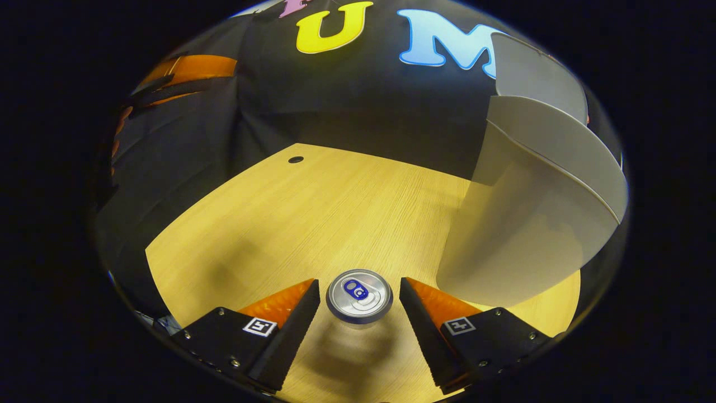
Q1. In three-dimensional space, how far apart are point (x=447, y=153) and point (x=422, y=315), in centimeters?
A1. 49.1 cm

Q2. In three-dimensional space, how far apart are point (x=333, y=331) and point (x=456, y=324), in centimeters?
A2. 20.6 cm

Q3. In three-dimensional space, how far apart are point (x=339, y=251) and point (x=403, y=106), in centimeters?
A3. 44.0 cm

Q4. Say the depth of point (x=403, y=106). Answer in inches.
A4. 15.8 in

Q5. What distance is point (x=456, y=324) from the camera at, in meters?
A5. 0.060 m

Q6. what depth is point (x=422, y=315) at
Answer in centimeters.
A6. 8.6 cm

